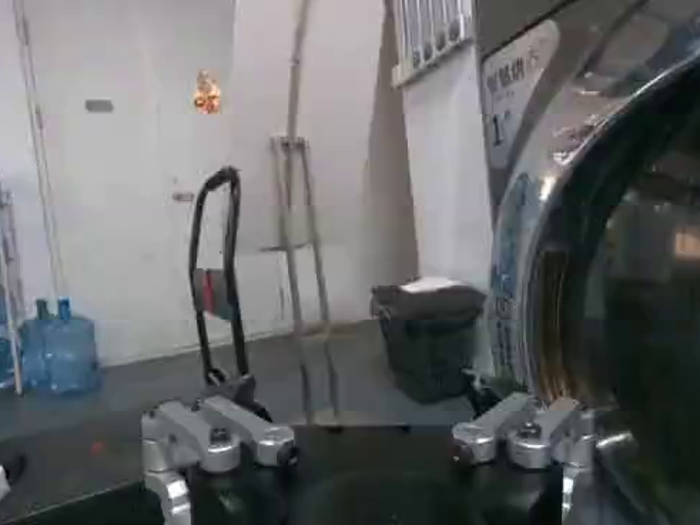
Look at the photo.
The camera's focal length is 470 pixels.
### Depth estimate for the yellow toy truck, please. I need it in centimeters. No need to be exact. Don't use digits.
yellow toy truck not visible

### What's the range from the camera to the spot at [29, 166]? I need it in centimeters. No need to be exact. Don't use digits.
two hundred sixty centimetres

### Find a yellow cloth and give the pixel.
no yellow cloth in this image

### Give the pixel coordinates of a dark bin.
[425, 335]

